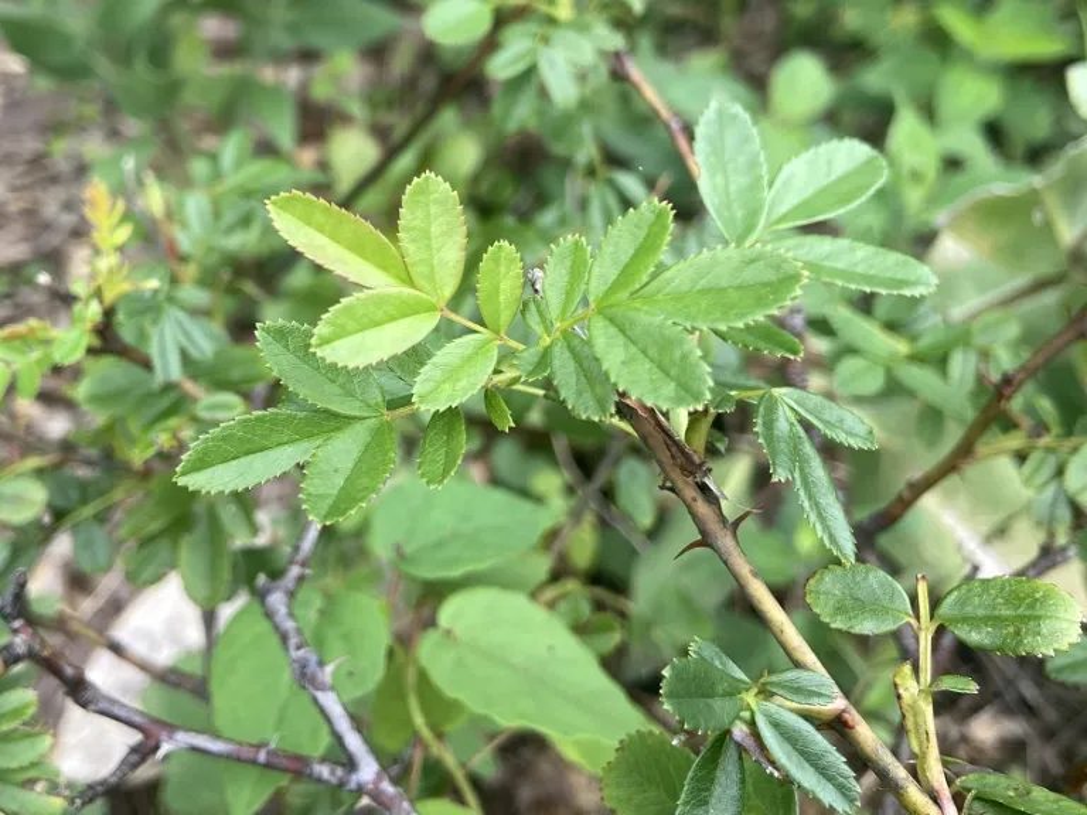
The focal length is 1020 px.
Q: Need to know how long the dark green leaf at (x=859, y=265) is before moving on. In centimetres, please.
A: around 2.3cm
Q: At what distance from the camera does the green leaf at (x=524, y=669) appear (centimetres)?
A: around 18.5cm
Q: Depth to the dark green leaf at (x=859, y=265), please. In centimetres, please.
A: around 14.3cm
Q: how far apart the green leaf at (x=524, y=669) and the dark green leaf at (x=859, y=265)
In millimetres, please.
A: around 93mm
